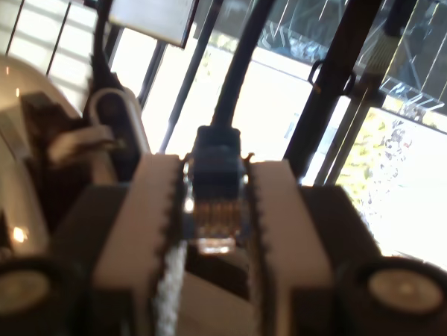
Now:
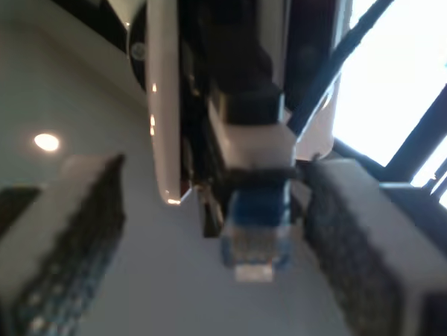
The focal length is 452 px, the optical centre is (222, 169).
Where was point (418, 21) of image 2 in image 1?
[250, 102]
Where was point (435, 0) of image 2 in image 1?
[260, 83]
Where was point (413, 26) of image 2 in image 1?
[247, 107]
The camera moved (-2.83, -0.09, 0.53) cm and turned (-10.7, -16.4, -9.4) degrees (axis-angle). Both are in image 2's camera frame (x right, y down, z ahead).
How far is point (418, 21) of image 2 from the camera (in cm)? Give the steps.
In image 1: (250, 102)
Lens distortion: small
Without the rotation = (250, 102) rotated by (10.7, 16.4, 9.4) degrees = (410, 22)
Parallax in x = 410 - 418 = -8 px, too small to triangulate
Depth ≈ 278.8 cm
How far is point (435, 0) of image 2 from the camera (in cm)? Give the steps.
In image 1: (260, 83)
Lens distortion: small
Without the rotation = (260, 83) rotated by (10.7, 16.4, 9.4) degrees = (427, 1)
Parallax in x = 427 - 435 = -8 px, too small to triangulate
Depth ≈ 270.8 cm
